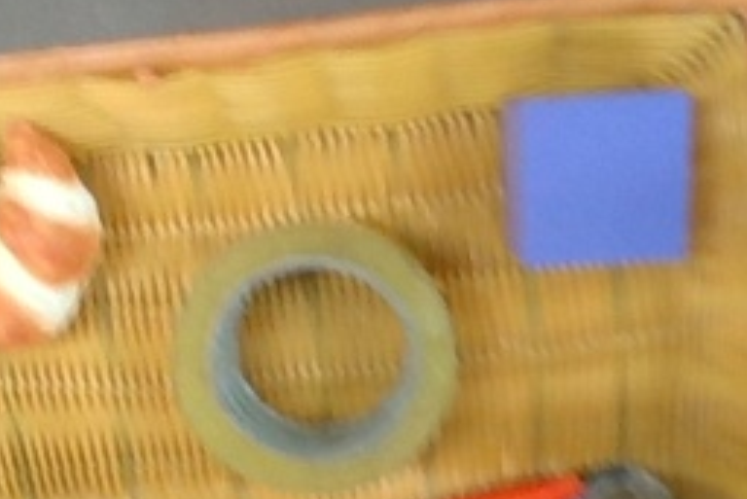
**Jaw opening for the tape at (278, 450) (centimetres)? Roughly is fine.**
Probably around 11 centimetres.

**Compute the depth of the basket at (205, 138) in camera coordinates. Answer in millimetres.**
It's 473 millimetres away.

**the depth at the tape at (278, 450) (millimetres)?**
461 millimetres, roughly.

